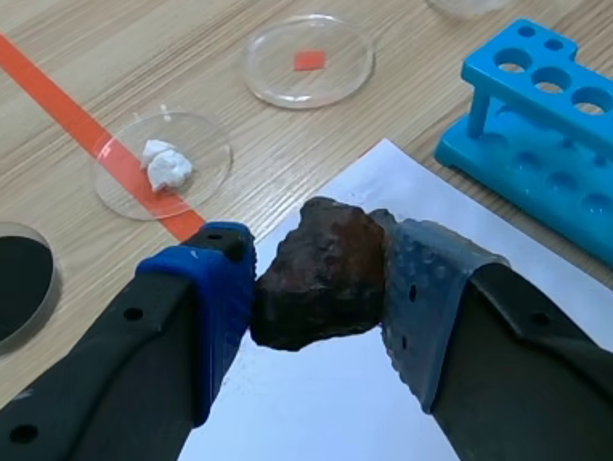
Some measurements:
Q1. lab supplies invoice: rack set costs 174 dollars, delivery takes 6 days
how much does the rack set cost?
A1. 174 dollars

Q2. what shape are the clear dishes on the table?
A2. round and shallow

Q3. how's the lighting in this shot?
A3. bright and fairly even

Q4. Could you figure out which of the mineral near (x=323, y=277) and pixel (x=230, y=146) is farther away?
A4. pixel (x=230, y=146)

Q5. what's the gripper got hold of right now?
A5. it's holding a dark, brownish rock-like chunk between its two fingers.

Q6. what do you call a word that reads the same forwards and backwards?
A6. it's called a palindrome.

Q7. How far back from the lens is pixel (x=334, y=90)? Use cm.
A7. 42.9

